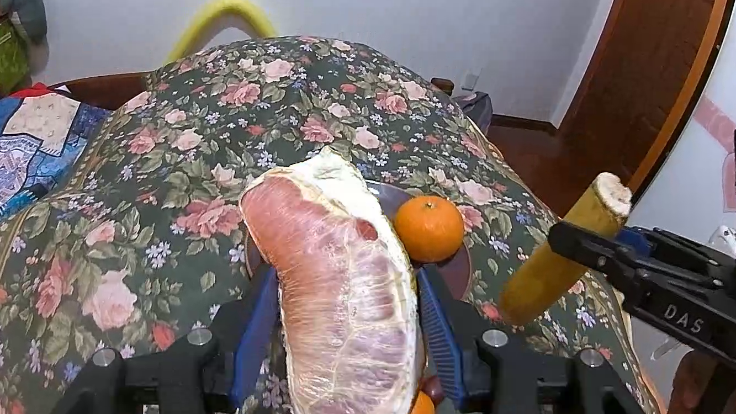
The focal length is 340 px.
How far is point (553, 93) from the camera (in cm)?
196.8
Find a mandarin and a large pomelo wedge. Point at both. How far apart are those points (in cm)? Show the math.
Mandarin: at (429, 228), depth ≈ 27.5 cm
Large pomelo wedge: at (343, 317), depth ≈ 10.4 cm
Difference across the image ≈ 6.8 cm
Depth difference = 27.5 - 10.4 = 17.1 cm
Distance = sqrt(difference across the image^2 + depth difference^2) = sqrt(6.8^2 + 17.1^2) = 18.4 cm
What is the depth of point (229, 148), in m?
0.39
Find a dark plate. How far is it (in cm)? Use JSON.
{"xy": [459, 267], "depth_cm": 28.1}
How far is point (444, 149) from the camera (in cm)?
49.3
